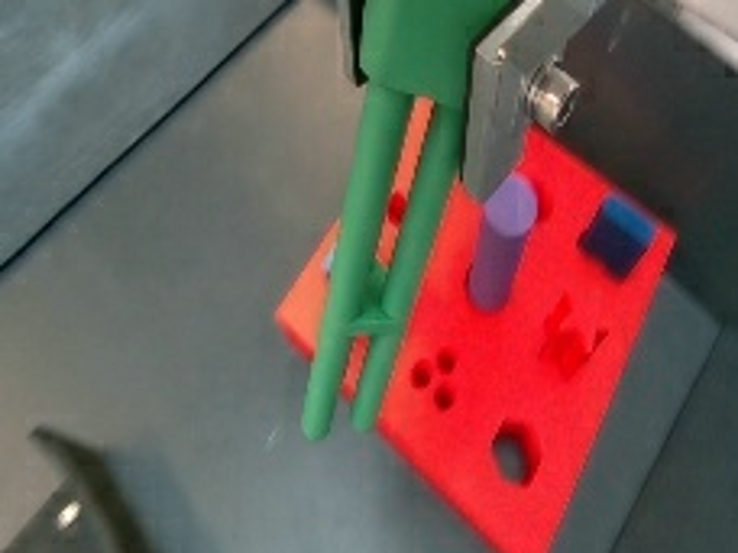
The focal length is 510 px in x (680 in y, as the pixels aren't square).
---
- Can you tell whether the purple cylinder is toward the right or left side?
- right
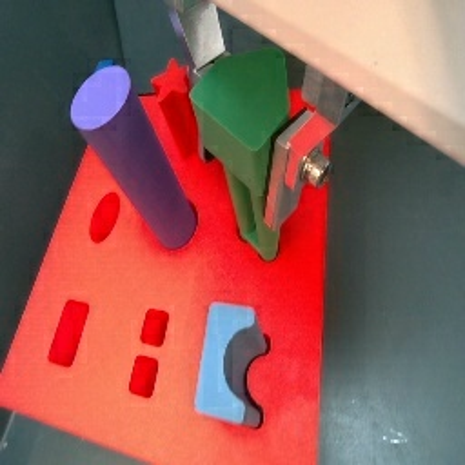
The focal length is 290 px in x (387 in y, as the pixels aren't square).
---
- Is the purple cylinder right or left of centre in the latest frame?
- left
